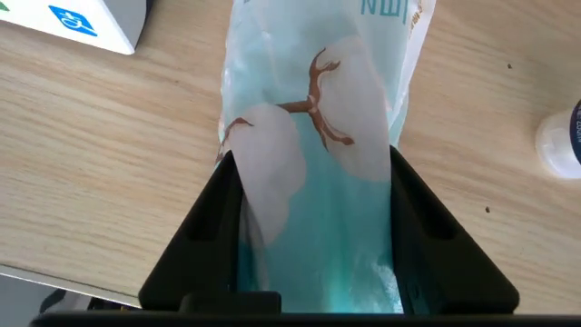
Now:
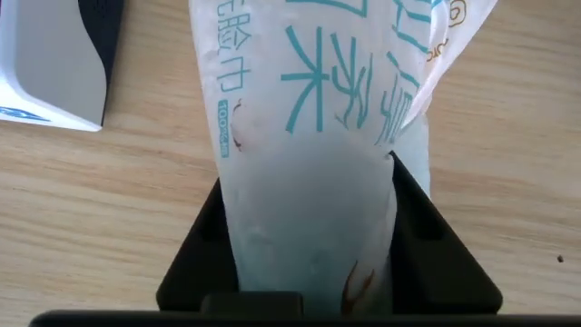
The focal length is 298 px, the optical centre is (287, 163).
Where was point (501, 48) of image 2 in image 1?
[449, 45]
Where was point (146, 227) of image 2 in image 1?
[155, 138]
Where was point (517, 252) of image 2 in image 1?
[456, 202]
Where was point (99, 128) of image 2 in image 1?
[132, 52]
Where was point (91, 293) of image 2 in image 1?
[97, 188]
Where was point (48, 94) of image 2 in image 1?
[109, 4]
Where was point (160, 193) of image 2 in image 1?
[171, 112]
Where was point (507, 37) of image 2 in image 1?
[453, 37]
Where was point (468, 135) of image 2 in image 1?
[422, 105]
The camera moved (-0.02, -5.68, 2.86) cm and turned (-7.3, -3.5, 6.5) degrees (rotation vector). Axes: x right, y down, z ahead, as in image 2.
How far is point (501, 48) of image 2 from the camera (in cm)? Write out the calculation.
Match in image 1: (449, 45)
Lens distortion: small
Without the rotation = (449, 45) rotated by (7.3, 3.5, -6.5) degrees = (467, -28)
Shift in y = -28 - 48 = -76 px
Pixels from centre = -28 - 163 = -191 px
Depth = (focal length * move down - pixels from centre * move ahead) / shift = (298 * (-5.68) - (-191) * 2.86) / (-76) = (-1692.64 - (-546.26)) / (-76) = -1146.38 / (-76) = 15.1 cm
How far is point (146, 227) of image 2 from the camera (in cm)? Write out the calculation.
Match in image 1: (155, 138)
Lens distortion: small
Without the rotation = (155, 138) rotated by (7.3, 3.5, -6.5) degrees = (170, 114)
Shift in y = 114 - 227 = -113 px
Pixels from centre = 114 - 163 = -49 px
Depth = (focal length * move down - pixels from centre * move ahead) / shift = (298 * (-5.68) - (-49) * 2.86) / (-113) = (-1692.64 - (-140.14)) / (-113) = -1552.5 / (-113) = 13.7 cm
